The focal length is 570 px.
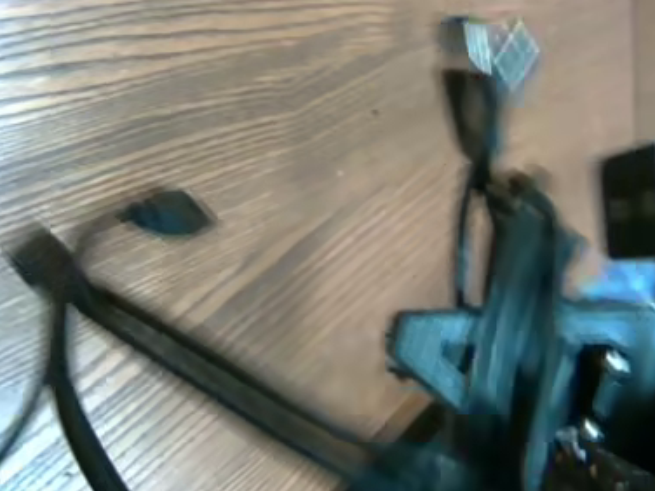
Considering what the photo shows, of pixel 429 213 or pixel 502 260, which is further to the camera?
pixel 429 213

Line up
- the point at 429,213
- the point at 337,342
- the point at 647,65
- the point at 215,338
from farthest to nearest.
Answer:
the point at 647,65 > the point at 429,213 > the point at 337,342 > the point at 215,338

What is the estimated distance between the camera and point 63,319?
0.819 ft

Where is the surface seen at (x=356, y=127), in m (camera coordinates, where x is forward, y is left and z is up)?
(0.391, -0.018, 0.080)

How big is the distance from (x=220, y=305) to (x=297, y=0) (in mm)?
187

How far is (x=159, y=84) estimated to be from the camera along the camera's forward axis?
276 millimetres

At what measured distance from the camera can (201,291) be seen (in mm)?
307

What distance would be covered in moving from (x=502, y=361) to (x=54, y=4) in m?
0.228

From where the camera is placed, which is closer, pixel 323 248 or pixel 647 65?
pixel 323 248

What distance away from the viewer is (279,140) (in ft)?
1.117

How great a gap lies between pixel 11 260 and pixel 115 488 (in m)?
0.130

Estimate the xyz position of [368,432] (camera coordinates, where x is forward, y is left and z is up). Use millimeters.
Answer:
(437, -30, -144)

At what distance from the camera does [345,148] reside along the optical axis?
0.386 meters

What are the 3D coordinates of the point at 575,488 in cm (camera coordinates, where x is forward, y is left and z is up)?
(9.0, -3.8, -3.7)

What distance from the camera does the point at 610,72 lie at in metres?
0.754

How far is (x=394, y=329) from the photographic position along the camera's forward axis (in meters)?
0.190

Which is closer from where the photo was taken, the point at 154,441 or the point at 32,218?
the point at 32,218

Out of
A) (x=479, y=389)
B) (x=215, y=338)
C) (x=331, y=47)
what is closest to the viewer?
(x=479, y=389)

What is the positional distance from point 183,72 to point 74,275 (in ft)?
0.383

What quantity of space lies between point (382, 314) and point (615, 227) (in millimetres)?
231

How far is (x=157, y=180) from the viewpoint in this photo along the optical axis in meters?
0.280

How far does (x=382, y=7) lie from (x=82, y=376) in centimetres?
31.0

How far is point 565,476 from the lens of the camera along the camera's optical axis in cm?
9.3
